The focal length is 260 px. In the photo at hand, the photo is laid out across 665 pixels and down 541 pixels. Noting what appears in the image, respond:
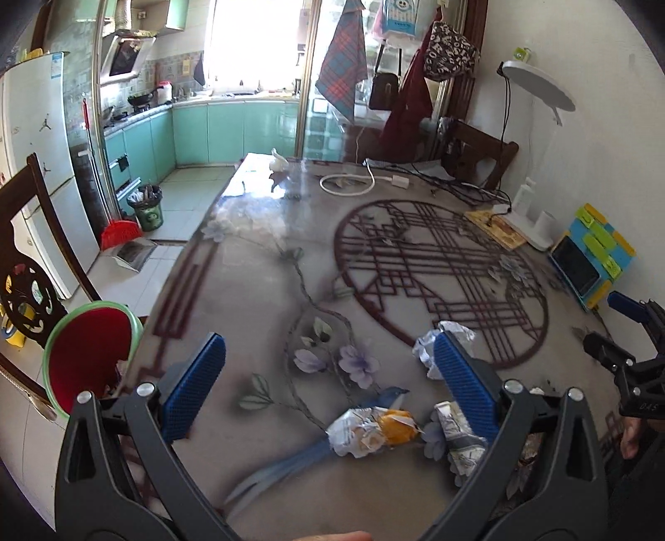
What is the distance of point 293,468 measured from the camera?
0.162 meters

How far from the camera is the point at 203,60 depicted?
6.600 feet

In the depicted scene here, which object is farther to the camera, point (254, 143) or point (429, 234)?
point (254, 143)

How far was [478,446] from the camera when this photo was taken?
15.2 cm

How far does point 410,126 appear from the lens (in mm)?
1005

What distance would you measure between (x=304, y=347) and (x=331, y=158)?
3.721 feet

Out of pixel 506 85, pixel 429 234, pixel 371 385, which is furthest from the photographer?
pixel 506 85

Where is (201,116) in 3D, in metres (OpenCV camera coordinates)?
(-1.332, -1.487, 2.079)

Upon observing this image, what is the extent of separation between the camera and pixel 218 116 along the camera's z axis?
212.2 centimetres

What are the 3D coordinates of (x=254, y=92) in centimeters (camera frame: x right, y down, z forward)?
(-83.6, -183.6, 225.6)

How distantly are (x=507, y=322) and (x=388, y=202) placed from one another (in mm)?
354

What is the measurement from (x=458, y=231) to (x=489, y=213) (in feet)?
0.664

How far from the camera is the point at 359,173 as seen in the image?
65.8 cm

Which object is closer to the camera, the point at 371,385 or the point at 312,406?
the point at 312,406

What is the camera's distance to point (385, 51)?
830mm

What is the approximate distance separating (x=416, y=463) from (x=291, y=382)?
0.483 ft

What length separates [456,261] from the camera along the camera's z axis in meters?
0.419

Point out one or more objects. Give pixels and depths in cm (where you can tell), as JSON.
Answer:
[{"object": "dark wooden chair", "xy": [52, 216]}, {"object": "silver-and-orange wrapper", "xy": [372, 429], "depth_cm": 17.0}, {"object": "white wad", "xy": [424, 352], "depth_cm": 25.0}, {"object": "grey wrapper", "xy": [457, 433], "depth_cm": 16.7}]
